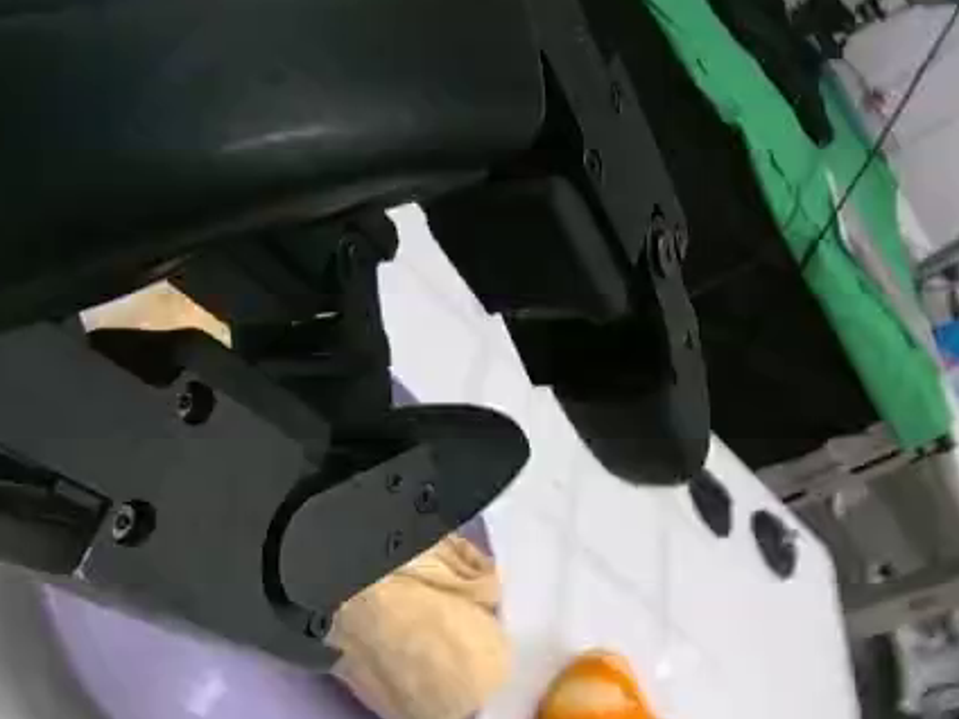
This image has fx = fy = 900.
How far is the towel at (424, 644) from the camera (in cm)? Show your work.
True span ≈ 6.5 cm
Edge pixels: (362, 702), (498, 577)
Span in pixels = sqrt((498 - 362)^2 + (702 - 577)^2) = 185 px
Depth = focal length * true span / span in pixels = 900 * 6.5 / 185 = 31.6 cm
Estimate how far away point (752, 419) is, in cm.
109.6
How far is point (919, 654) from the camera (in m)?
2.255
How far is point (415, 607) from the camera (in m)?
0.305
